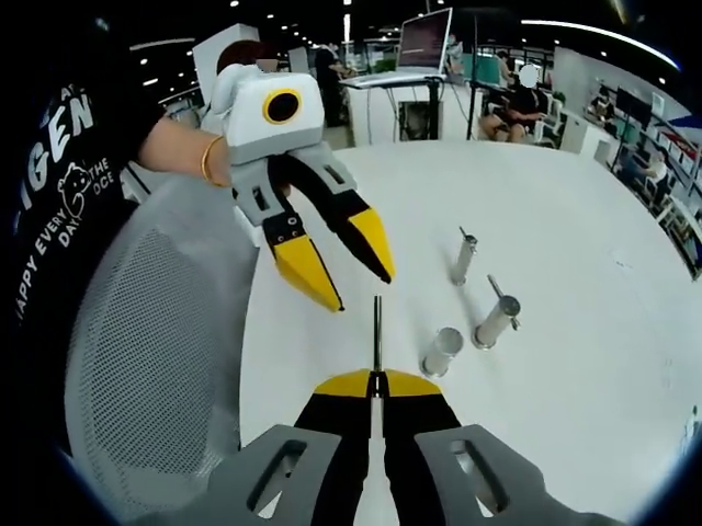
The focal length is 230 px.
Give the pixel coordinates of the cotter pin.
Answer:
[375, 330]

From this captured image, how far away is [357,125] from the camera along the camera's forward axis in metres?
1.804

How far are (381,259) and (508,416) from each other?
0.598ft

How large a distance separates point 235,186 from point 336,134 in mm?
3187

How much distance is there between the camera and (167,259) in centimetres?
20.1

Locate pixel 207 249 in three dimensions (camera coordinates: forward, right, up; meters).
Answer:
(0.267, -0.217, 0.025)

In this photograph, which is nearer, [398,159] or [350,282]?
[350,282]

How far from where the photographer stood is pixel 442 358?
14.4 cm

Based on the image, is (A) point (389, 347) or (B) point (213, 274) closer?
(A) point (389, 347)

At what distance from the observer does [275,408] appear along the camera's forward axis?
17.4 cm

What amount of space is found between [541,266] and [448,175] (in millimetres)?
245

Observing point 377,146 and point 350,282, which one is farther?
point 377,146

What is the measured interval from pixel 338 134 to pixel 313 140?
3.132 meters

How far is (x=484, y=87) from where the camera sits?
1162 mm

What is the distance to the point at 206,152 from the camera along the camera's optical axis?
0.189 metres

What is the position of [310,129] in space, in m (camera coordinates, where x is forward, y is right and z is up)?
(0.155, -0.043, 0.107)

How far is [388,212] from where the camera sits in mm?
338

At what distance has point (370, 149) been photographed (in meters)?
0.506
